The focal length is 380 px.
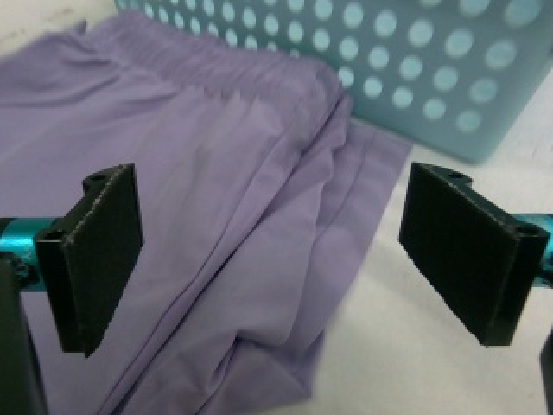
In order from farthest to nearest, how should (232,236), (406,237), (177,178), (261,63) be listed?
1. (261,63)
2. (177,178)
3. (232,236)
4. (406,237)

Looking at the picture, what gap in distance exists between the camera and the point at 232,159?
0.164 metres

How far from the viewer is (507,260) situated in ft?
0.257

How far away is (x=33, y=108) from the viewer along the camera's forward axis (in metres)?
0.204

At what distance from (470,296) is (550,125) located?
0.157 metres

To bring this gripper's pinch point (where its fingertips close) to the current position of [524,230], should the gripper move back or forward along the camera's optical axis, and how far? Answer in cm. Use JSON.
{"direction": "back", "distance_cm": 3.5}

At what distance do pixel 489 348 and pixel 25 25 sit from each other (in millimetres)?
370

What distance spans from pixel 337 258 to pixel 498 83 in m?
0.091

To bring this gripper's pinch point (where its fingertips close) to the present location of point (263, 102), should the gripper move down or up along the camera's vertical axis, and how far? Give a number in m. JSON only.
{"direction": "up", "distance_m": 0.057}

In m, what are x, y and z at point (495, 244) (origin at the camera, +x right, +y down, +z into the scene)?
(0.045, 0.008, 0.081)

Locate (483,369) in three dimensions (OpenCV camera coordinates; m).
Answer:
(0.064, 0.050, 0.122)

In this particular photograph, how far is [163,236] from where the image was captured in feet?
0.493

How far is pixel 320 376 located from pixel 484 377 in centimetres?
5.0

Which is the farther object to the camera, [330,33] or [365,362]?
[330,33]

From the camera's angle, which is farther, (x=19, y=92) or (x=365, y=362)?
(x=19, y=92)

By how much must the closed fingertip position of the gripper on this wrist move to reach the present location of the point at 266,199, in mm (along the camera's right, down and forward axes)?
(-2, -10, 44)

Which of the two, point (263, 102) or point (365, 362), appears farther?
point (263, 102)

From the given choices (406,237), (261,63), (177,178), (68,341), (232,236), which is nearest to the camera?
(68,341)

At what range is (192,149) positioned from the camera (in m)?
0.176

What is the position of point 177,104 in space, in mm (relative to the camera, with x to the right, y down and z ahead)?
(-54, -55, 198)

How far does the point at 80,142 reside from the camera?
0.184 meters

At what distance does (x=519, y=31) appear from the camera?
0.447 feet

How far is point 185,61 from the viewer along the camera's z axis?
0.708 feet

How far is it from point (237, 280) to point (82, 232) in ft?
0.255

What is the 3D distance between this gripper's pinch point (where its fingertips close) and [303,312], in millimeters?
39

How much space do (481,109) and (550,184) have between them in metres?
0.046

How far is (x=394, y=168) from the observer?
179mm
